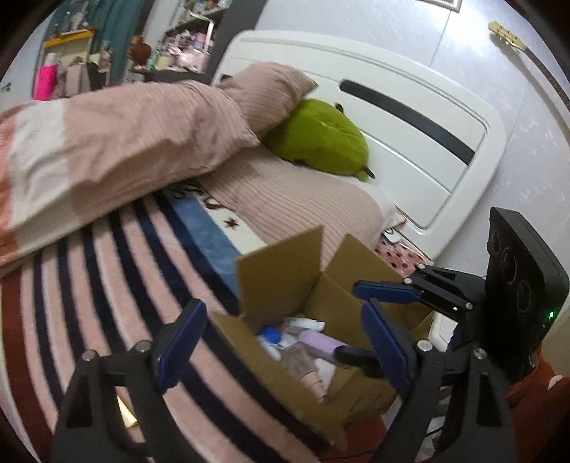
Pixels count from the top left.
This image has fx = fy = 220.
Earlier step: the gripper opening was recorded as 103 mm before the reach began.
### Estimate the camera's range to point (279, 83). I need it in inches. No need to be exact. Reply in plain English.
Point (279, 83) sits about 18 inches away.

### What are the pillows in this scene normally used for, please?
Resting the head while sleeping

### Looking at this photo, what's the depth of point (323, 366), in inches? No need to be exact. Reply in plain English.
The camera is 11 inches from point (323, 366).

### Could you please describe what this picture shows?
A black robotic gripper reaches into an open cardboard box of assorted items on a bed with striped bedding, pillows and a white headboard.

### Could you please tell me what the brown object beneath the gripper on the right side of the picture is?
It is an open cardboard box.

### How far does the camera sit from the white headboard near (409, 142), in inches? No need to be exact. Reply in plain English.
The white headboard near (409, 142) sits about 22 inches away.

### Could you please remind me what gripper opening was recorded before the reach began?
The recorded gripper opening was 103 mm.

